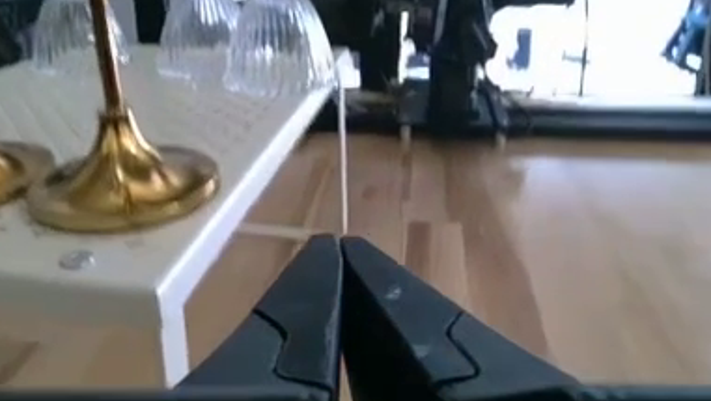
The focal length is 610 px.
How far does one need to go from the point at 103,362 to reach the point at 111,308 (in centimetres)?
22.8

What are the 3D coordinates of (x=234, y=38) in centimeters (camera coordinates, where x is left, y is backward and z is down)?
(7.3, -35.2, -9.7)

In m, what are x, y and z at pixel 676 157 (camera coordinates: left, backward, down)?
(-0.329, -0.660, -0.046)

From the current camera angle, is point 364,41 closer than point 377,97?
Yes

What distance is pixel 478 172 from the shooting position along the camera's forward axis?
2.047 feet

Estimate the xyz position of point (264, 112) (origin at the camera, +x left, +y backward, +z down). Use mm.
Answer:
(46, -295, -43)

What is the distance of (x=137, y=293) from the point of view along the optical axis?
0.511 ft

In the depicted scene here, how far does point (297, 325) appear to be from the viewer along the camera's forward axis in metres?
0.07

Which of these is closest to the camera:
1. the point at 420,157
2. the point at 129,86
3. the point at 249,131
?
the point at 249,131

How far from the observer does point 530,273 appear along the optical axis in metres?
0.46

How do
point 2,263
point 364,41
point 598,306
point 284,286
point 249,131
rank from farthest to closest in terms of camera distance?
point 364,41
point 598,306
point 249,131
point 2,263
point 284,286

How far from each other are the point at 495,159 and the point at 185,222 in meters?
0.52

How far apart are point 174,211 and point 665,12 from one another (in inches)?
132.34

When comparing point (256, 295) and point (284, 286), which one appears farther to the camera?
point (256, 295)

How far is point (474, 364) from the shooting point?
2.56 inches

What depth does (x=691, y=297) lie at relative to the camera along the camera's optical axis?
0.43 metres

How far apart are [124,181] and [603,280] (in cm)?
36.7

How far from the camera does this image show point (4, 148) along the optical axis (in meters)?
0.22

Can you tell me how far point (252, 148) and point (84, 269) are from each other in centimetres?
10.2

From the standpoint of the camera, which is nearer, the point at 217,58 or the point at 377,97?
the point at 217,58

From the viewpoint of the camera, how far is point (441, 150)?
2.245ft

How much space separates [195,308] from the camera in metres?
0.41

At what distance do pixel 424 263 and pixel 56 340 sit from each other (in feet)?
0.86
